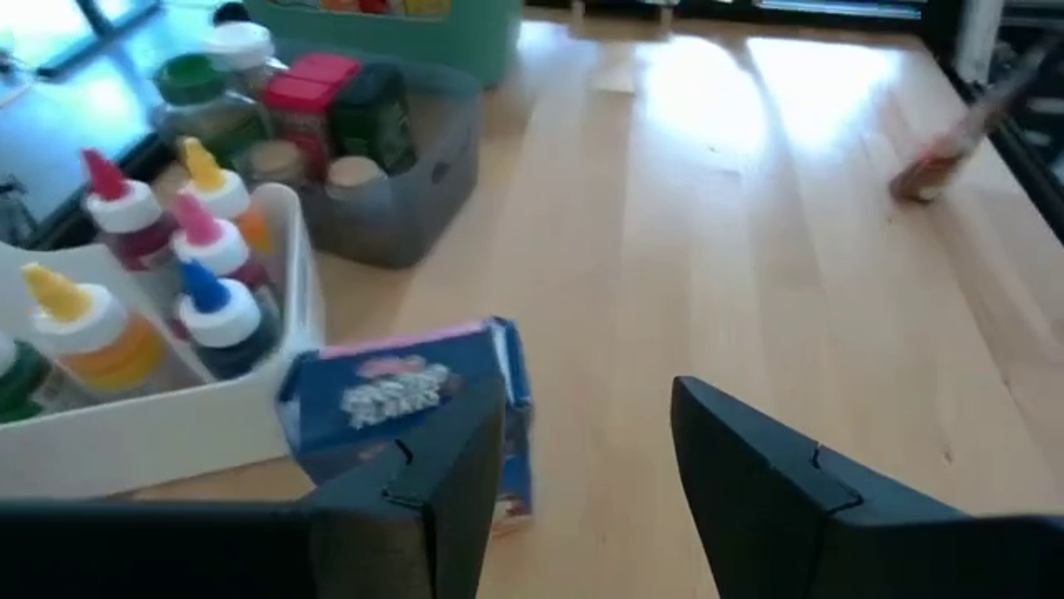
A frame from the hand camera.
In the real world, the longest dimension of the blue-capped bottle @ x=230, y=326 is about four centimetres.
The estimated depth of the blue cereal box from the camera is seventeen centimetres.
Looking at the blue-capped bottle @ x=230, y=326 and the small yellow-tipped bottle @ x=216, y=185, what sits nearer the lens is the blue-capped bottle.
